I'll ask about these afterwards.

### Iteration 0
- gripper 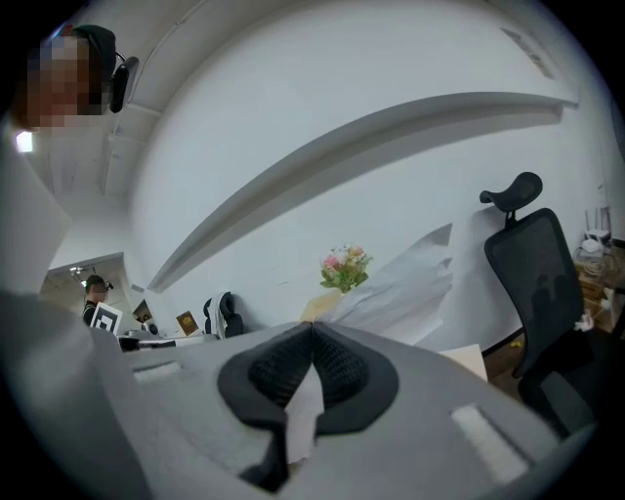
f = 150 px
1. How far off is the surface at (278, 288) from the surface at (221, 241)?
54.3cm
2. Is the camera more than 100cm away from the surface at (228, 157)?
no
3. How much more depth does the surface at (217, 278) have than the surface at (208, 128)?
36.9cm
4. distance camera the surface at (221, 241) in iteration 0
95.4cm
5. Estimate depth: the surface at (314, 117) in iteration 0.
48.2cm

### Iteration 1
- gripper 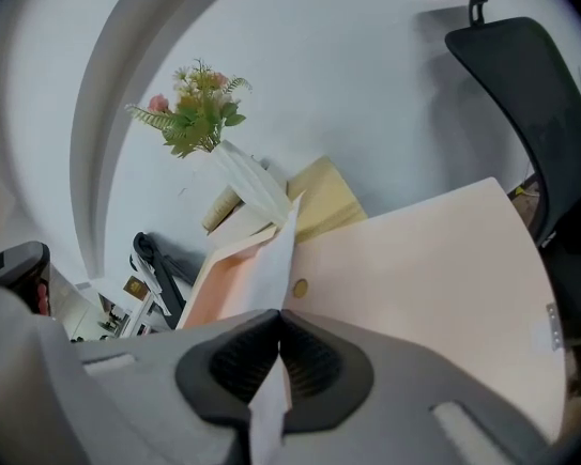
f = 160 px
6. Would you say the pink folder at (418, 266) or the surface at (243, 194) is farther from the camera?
the surface at (243, 194)
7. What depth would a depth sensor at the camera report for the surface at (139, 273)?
73.9cm

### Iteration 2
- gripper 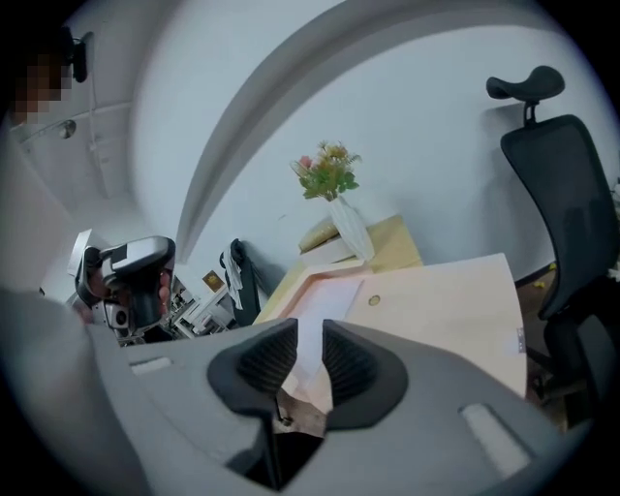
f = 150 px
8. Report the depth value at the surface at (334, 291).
41.1cm
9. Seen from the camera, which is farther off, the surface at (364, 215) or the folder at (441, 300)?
the surface at (364, 215)
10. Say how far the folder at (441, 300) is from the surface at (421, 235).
48.1cm
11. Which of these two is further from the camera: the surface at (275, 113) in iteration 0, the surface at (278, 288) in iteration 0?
the surface at (278, 288) in iteration 0
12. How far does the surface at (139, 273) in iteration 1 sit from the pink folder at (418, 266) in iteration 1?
122.2cm
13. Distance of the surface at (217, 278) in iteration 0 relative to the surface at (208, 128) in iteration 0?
108.1cm
